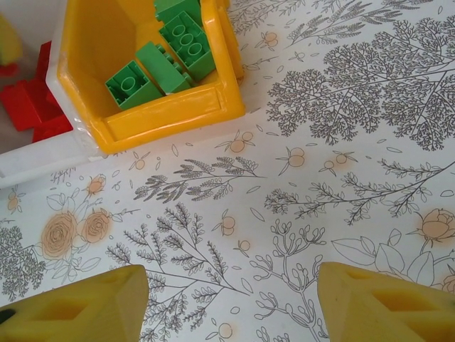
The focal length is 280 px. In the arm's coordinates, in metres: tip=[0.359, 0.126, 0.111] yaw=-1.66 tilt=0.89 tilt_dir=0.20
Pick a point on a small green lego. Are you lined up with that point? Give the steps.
Small green lego: at (182, 33)
Going straight down, the gripper lands at: (281, 281)
Error right in the image ≈ -0.063 m
Error up in the image ≈ 0.204 m
Image right, in the arm's axes = (cos(yaw), sin(yaw)) = (cos(-1.66), sin(-1.66)) = (-0.089, -0.996)
Image up, in the arm's axes = (-sin(yaw), cos(yaw)) = (0.996, -0.089)
Move = error right * image right + error up * image up = -0.063 * (-0.089, -0.996) + 0.204 * (0.996, -0.089) = (0.209, 0.045) m
Goal = tip + move = (0.359, 0.126) + (0.209, 0.045) = (0.568, 0.171) m
Length of the move = sqrt(0.209^2 + 0.045^2) = 0.214 m
Lined up (within 0.02 m)? 0.214 >= 0.02, so no
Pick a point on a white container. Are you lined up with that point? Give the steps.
White container: at (25, 160)
Going straight down, the gripper lands at: (281, 281)
Error right in the image ≈ -0.198 m
Error up in the image ≈ 0.097 m
Image right, in the arm's axes = (cos(yaw), sin(yaw)) = (cos(-1.66), sin(-1.66)) = (-0.089, -0.996)
Image up, in the arm's axes = (-sin(yaw), cos(yaw)) = (0.996, -0.089)
Move = error right * image right + error up * image up = -0.198 * (-0.089, -0.996) + 0.097 * (0.996, -0.089) = (0.114, 0.189) m
Goal = tip + move = (0.359, 0.126) + (0.114, 0.189) = (0.473, 0.315) m
Length of the move = sqrt(0.114^2 + 0.189^2) = 0.221 m
Lined up (within 0.02 m)? 0.221 >= 0.02, so no
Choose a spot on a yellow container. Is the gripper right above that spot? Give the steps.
Yellow container: at (104, 31)
Going straight down, the gripper lands at: (281, 281)
Error right in the image ≈ -0.124 m
Error up in the image ≈ 0.201 m
Image right, in the arm's axes = (cos(yaw), sin(yaw)) = (cos(-1.66), sin(-1.66)) = (-0.089, -0.996)
Image up, in the arm's axes = (-sin(yaw), cos(yaw)) = (0.996, -0.089)
Move = error right * image right + error up * image up = -0.124 * (-0.089, -0.996) + 0.201 * (0.996, -0.089) = (0.211, 0.106) m
Goal = tip + move = (0.359, 0.126) + (0.211, 0.106) = (0.570, 0.232) m
Length of the move = sqrt(0.211^2 + 0.106^2) = 0.236 m
Lined up (within 0.02 m)? 0.236 >= 0.02, so no
